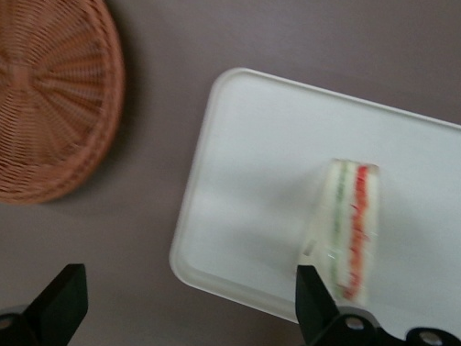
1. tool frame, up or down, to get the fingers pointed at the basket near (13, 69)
up
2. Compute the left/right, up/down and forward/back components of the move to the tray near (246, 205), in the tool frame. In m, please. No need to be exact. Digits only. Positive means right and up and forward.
(+0.04, -0.05, +0.25)
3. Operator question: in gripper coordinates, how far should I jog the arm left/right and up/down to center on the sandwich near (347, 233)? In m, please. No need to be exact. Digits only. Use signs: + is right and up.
(+0.16, -0.07)
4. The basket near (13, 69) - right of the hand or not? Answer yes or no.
No
